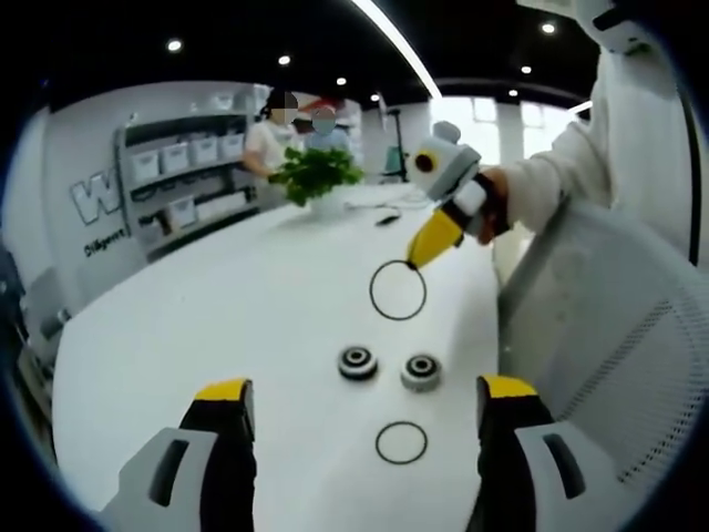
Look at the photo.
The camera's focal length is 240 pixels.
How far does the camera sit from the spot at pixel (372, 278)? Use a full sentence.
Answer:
The estimated depth of the spot at pixel (372, 278) from the camera is 16.6 inches.
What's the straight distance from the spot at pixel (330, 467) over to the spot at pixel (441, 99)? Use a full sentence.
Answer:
Between the spot at pixel (330, 467) and the spot at pixel (441, 99), the distance is 233.8 inches.
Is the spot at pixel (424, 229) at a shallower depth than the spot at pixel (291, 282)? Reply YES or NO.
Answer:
YES.
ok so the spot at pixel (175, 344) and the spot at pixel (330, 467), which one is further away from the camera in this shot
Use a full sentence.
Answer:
Comparing the spot at pixel (330, 467) and the spot at pixel (175, 344), the more distant object is the spot at pixel (175, 344).
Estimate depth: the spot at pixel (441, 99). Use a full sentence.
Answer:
The spot at pixel (441, 99) sits 159.9 inches from the camera.
